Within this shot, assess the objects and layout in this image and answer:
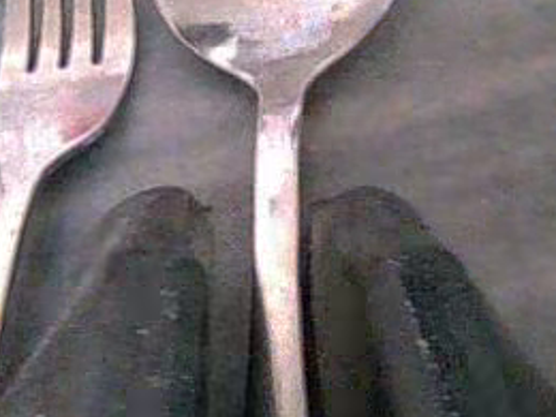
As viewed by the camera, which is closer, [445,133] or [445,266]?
[445,266]

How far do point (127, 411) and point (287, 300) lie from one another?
4.0 cm

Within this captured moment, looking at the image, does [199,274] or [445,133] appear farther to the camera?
[445,133]

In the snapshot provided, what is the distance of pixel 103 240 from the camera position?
9.5cm

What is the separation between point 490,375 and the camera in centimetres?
7.2

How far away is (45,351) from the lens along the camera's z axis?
2.79 inches

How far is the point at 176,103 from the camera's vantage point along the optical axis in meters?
0.118

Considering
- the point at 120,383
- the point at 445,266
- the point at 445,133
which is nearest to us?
the point at 120,383

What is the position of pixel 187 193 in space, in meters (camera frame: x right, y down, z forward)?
(-0.011, -0.002, 0.105)

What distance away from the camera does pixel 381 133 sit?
4.28 inches

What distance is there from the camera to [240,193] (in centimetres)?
11.2

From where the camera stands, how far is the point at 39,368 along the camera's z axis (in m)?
0.068

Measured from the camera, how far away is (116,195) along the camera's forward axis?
0.362ft

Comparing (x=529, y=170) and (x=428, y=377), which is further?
(x=529, y=170)

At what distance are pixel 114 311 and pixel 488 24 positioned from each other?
6.9 centimetres

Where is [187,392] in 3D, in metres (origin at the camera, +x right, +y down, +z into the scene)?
(-0.007, 0.014, 0.065)

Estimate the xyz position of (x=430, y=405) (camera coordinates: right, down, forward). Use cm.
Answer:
(1.1, 1.5, 6.7)

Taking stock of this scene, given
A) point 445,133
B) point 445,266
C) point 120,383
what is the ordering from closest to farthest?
point 120,383 → point 445,266 → point 445,133

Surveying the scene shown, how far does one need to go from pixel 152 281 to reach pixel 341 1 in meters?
0.063

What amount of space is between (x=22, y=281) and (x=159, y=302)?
39 mm

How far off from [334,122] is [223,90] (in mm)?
18

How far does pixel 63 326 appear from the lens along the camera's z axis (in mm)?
74

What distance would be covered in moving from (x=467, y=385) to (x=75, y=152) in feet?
0.214
